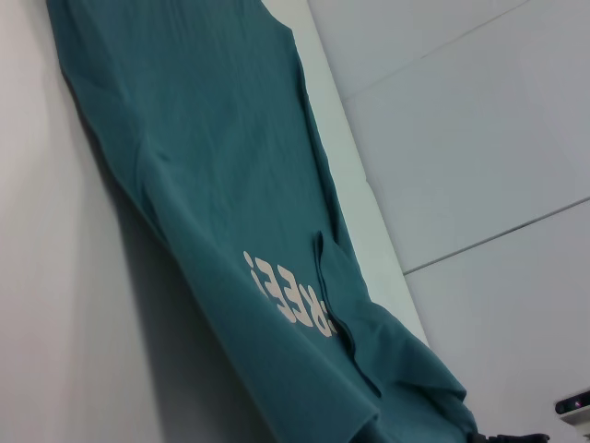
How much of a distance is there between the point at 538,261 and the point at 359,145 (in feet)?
1.28

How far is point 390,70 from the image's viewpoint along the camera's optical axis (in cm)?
111.0

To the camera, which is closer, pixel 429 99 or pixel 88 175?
pixel 88 175

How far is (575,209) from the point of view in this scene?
34.95 inches

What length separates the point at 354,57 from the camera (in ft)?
3.80

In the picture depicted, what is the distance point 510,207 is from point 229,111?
0.60 m

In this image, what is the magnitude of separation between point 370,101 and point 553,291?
0.49 m

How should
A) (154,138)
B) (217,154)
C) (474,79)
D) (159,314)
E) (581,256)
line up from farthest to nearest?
(474,79), (581,256), (217,154), (154,138), (159,314)

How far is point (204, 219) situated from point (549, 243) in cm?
69.8

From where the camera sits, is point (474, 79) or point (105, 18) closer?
point (105, 18)

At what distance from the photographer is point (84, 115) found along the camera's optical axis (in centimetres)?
30.3

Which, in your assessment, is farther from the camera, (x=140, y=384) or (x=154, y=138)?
(x=154, y=138)

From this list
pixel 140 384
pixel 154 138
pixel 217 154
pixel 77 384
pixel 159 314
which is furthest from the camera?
pixel 217 154

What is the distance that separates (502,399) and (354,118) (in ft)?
1.89

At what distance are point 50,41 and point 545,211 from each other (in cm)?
81.2

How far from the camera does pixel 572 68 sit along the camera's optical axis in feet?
3.12

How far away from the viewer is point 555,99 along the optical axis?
0.95 m

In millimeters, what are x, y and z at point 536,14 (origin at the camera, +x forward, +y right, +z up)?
(1005, 440, 374)

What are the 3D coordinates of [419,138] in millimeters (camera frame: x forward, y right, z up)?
(1040, 242, 159)

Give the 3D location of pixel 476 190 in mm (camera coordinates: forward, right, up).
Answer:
(965, 320, 59)

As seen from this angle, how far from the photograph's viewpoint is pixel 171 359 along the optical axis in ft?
0.93

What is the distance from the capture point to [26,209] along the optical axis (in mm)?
236

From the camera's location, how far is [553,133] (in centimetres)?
93.5
